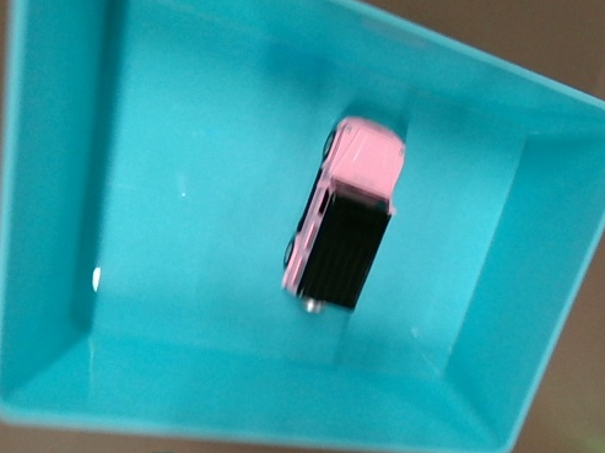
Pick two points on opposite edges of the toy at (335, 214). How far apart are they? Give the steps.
Actual span ≈ 5.6 cm
Edges: (307, 204), (385, 232)
Span in pixels = √((385 − 307)² + (232 − 204)²) = 83 px
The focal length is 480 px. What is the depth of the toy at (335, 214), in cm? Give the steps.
Distance from the camera = focal length × actual span / span in pixels = 480 × 5.6 / 83 = 32.4 cm
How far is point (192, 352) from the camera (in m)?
0.344
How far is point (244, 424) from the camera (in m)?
0.296
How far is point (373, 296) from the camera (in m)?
0.373
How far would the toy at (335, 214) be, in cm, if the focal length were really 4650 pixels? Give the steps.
Distance from the camera = focal length × actual span / span in pixels = 4650 × 5.6 / 83 = 313.7 cm
